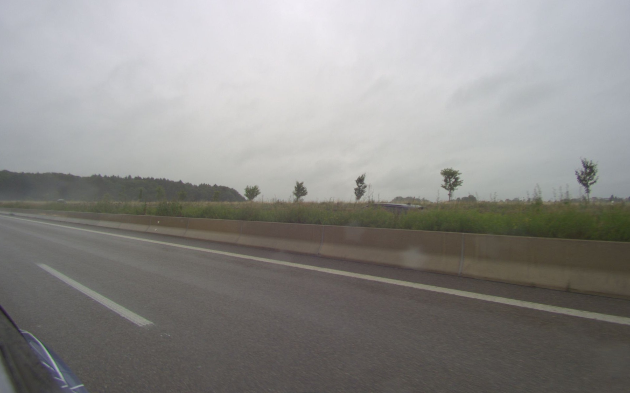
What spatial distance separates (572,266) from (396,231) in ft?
9.99

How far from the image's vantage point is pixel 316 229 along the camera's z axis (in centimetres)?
879

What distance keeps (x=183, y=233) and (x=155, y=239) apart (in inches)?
46.1

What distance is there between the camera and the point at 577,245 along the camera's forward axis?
5.25 metres

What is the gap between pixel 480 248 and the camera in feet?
20.0

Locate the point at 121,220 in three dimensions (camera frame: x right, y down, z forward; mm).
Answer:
(-10232, 1342, 17751)

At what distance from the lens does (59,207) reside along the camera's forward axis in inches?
1131

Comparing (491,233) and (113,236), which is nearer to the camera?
(491,233)

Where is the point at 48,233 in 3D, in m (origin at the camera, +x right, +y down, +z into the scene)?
(-12.81, 1.85, 16.04)

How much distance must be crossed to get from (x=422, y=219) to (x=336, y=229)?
84.0 inches

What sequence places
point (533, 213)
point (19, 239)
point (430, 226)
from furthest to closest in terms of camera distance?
point (19, 239) > point (430, 226) > point (533, 213)

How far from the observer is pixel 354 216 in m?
8.46

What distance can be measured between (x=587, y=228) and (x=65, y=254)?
40.5 ft

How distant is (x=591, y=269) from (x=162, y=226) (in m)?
14.5

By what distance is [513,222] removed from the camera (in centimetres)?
596

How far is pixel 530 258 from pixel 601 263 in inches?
35.9

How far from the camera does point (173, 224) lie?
14.0 metres

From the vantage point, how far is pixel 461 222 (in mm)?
6836

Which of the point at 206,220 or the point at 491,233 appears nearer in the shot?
the point at 491,233

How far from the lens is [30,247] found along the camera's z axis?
1118cm

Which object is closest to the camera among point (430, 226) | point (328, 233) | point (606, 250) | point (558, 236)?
point (606, 250)

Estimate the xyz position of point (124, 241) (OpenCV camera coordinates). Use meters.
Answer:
(-7.15, 1.72, 12.58)

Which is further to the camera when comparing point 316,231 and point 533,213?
point 316,231
